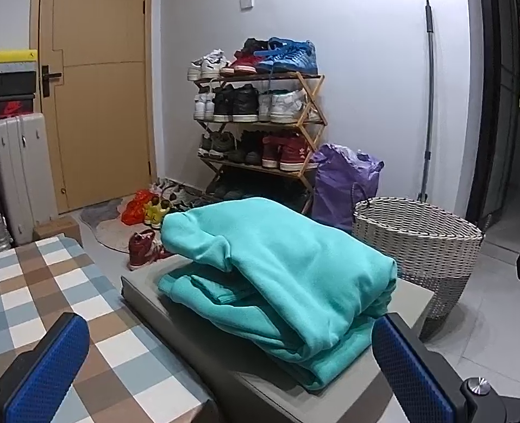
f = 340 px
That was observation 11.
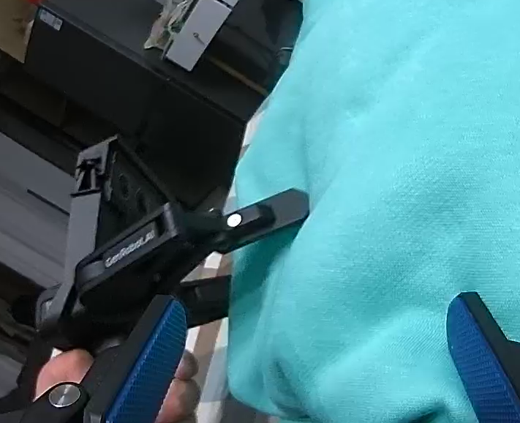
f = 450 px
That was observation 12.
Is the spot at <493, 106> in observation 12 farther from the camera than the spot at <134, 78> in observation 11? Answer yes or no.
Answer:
no
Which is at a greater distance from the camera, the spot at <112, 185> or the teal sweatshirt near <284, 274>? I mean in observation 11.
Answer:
the spot at <112, 185>
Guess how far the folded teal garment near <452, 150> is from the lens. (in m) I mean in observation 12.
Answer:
0.12 metres
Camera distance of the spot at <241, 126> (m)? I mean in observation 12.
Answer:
2.24 metres
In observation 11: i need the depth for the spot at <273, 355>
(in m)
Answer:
0.26 metres
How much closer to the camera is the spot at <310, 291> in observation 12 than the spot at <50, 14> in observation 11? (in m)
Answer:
1.45 metres
